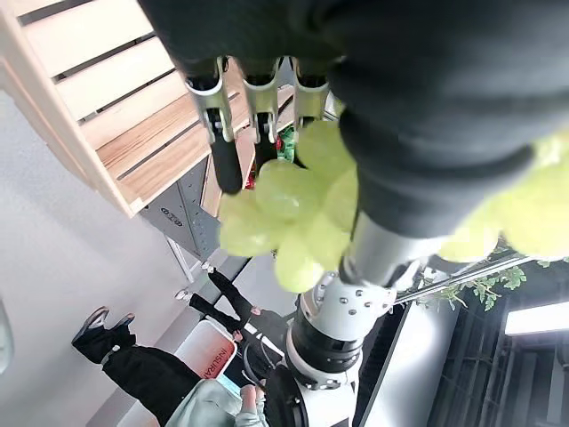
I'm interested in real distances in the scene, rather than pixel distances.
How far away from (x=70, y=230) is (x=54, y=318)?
561 mm

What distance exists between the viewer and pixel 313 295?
0.755ft

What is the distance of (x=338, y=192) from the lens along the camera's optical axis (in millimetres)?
98

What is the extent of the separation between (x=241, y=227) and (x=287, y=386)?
222 millimetres

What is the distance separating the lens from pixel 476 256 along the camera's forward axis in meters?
0.106

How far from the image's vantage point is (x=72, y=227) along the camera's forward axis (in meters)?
1.204

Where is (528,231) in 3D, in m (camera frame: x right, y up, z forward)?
(0.074, -0.001, 0.086)

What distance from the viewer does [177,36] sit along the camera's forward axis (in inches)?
2.76

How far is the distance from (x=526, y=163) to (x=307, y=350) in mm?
245

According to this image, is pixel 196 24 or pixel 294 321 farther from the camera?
pixel 294 321

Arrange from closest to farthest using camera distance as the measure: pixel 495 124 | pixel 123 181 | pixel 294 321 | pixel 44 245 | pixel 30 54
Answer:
pixel 495 124 < pixel 30 54 < pixel 294 321 < pixel 123 181 < pixel 44 245

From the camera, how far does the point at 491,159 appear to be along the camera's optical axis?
0.052 m

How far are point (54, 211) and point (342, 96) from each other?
54.44 inches

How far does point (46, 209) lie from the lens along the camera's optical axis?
3.467 feet

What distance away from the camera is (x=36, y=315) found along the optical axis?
4.270 feet

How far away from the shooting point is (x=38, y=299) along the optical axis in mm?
1259

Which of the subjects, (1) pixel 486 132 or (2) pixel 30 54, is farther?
(2) pixel 30 54

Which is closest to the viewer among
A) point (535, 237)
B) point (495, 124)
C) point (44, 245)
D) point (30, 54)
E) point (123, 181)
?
point (495, 124)

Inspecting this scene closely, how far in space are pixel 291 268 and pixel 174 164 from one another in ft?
1.296

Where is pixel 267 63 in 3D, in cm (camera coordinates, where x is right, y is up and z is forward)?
(-0.9, 6.8, 11.4)

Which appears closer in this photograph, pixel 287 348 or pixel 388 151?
pixel 388 151

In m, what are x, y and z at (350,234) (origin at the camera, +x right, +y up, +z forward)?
(0.020, -0.002, 0.092)

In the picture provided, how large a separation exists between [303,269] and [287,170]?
0.041m
